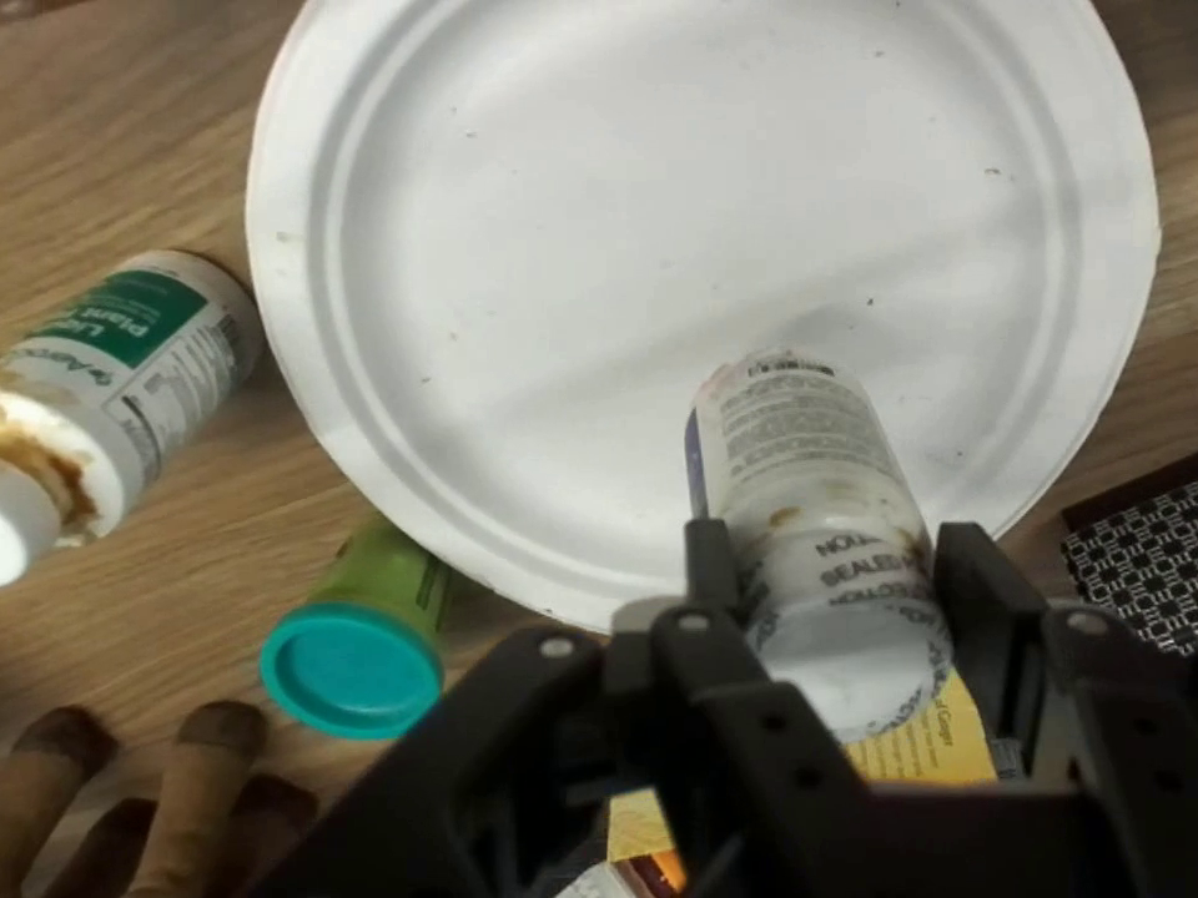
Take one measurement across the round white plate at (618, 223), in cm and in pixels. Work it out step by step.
Actual size ~ 22.0 cm
Edge pixels: (262, 314), (1142, 314)
Size in the image = 1142 - 262 = 880 px
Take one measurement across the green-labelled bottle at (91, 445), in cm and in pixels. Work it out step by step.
Actual size ~ 4.3 cm
Edge pixels: (16, 343), (135, 505)
Size in the image = sqrt((135 - 16)**2 + (505 - 343)**2) = 201 px
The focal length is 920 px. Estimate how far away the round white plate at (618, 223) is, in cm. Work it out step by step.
Distance from the camera = focal length * actual size / size in the image = 920 * 22.0 / 880 = 23.0 cm
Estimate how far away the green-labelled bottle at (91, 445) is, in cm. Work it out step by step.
Distance from the camera = focal length * actual size / size in the image = 920 * 4.3 / 201 = 19.7 cm
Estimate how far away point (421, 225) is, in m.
0.23
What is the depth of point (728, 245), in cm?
23.6
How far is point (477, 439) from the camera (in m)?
0.27
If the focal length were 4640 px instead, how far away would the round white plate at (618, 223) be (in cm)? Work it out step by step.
Distance from the camera = focal length * actual size / size in the image = 4640 * 22.0 / 880 = 116.0 cm
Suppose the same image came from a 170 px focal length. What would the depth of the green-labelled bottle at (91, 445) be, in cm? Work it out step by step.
Distance from the camera = focal length * actual size / size in the image = 170 * 4.3 / 201 = 3.6 cm
